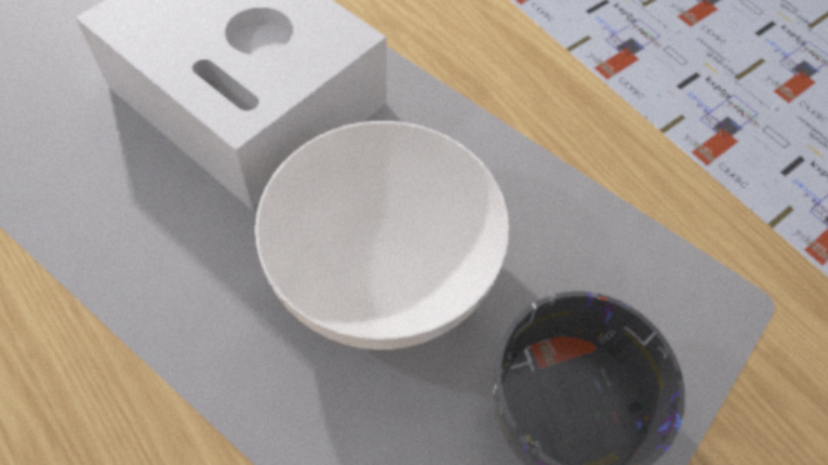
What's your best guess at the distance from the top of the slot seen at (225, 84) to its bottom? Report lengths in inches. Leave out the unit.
0.9
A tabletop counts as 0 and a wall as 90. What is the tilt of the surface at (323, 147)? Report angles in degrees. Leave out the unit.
84
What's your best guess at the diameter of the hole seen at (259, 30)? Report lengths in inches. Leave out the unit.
1.7
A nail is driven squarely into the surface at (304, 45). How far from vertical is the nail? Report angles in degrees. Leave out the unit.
0
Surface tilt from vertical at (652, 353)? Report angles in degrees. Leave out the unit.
6
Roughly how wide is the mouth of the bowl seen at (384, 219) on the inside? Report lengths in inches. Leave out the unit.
5.6
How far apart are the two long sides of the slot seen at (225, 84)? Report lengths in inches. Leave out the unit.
0.5
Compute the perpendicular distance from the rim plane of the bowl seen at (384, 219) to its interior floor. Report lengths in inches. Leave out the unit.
2.2
